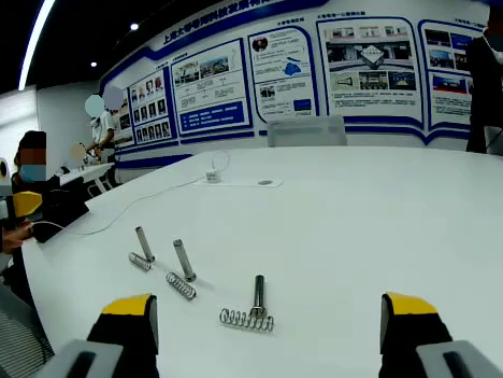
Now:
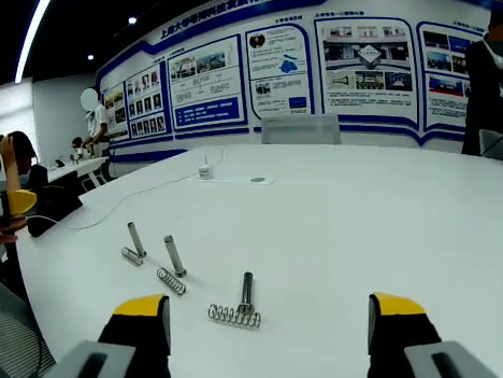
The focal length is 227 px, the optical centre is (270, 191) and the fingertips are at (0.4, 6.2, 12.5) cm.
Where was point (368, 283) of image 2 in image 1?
[377, 283]
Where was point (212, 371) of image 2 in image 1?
[224, 376]
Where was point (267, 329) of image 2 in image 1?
[279, 332]
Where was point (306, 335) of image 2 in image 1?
[319, 337]
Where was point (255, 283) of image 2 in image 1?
[267, 286]
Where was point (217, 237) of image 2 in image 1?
[226, 240]
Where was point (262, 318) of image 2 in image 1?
[275, 321]
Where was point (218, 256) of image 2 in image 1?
[228, 260]
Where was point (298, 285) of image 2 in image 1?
[309, 287]
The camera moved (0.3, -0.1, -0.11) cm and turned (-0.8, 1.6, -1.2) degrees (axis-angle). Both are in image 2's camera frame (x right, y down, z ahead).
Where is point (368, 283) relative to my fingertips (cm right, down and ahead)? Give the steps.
In image 1: (377, 283)
Lens distortion: too large to triangulate
Depth by eye ≈ 22.8 cm
Right of the camera ≈ 11.2 cm
Down from the camera ≈ 10.5 cm
From the fingertips = (right, down, depth) - fingertips = (11.2, 10.5, 22.8) - (0.4, 6.2, 12.5) = (10.8, 4.3, 10.3) cm
Would closing now pinch that exact spot? no
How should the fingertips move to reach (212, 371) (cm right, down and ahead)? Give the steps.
In image 1: (224, 376)
Lens distortion: too large to triangulate
Depth by eye ≈ 14.4 cm
Right of the camera ≈ -4.9 cm
Down from the camera ≈ 15.2 cm
From the fingertips = (right, down, depth) - fingertips = (-4.9, 15.2, 14.4) - (0.4, 6.2, 12.5) = (-5.3, 9.0, 1.9) cm
Would closing now pinch that exact spot? no
